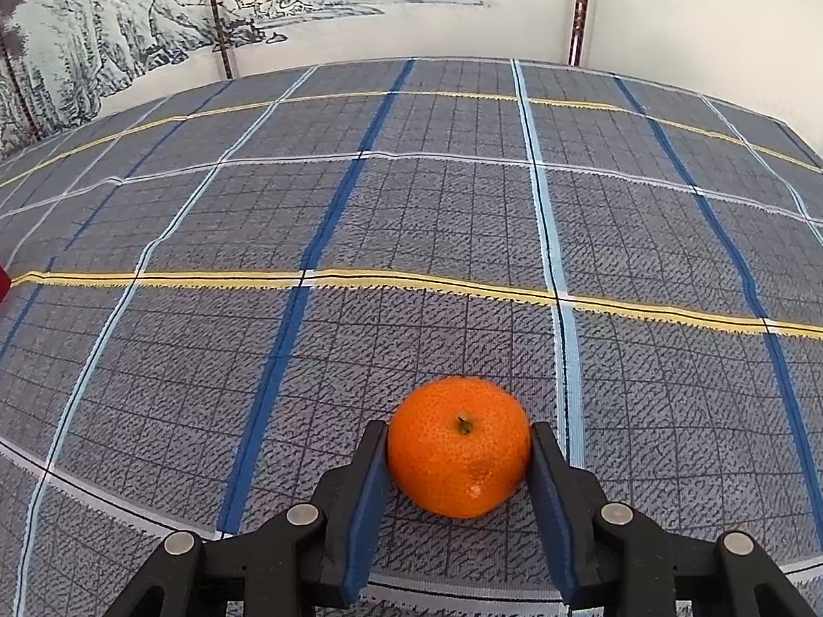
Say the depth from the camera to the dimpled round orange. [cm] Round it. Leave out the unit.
10

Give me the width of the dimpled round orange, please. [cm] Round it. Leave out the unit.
4

